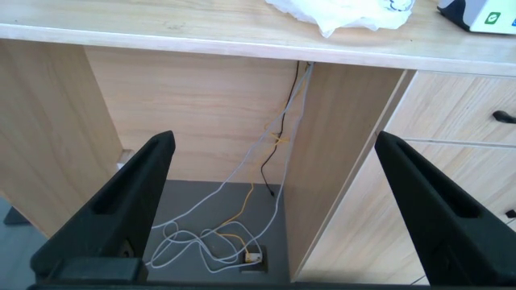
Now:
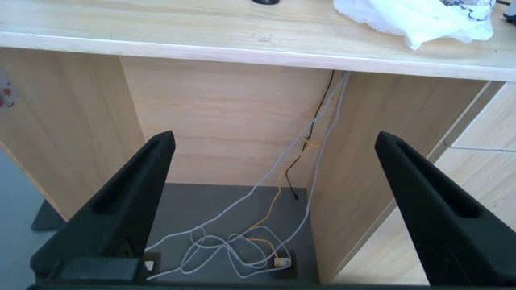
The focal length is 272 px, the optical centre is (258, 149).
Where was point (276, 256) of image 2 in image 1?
[247, 251]
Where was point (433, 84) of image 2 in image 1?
[369, 76]
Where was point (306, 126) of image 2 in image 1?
[274, 122]
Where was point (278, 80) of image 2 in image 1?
[244, 75]
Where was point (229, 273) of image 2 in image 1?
[200, 268]
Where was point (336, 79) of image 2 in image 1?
[301, 73]
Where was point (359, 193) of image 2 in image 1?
[318, 187]
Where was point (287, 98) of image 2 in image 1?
[255, 93]
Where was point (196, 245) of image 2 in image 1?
[168, 240]
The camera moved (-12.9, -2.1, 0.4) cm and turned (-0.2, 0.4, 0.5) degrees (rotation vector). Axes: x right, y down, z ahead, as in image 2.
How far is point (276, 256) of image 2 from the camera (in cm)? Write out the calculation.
Same point in image 1: (247, 251)
Lens distortion: small
Corrected for the turn = (247, 251) rotated by (0.2, -0.4, -0.5) degrees = (246, 250)
Shift in x = 246 - 276 = -30 px
Pixels from centre = 246 - 258 = -12 px
Depth = (focal length * move right - pixels from centre * move ahead) / shift = (272 * (-12.9) - (-12) * 0.4) / (-30) = (-3508.8 - (-4.8)) / (-30) = -3504 / (-30) = 116.8 cm
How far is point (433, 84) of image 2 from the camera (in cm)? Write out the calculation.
Same point in image 1: (369, 76)
Lens distortion: small
Corrected for the turn = (369, 76) rotated by (0.2, -0.4, -0.5) degrees = (366, 74)
Shift in x = 366 - 433 = -67 px
Pixels from centre = 366 - 258 = 108 px
Depth = (focal length * move right - pixels from centre * move ahead) / shift = (272 * (-12.9) - 108 * 0.4) / (-67) = (-3508.8 - 43.2) / (-67) = -3552 / (-67) = 53.0 cm
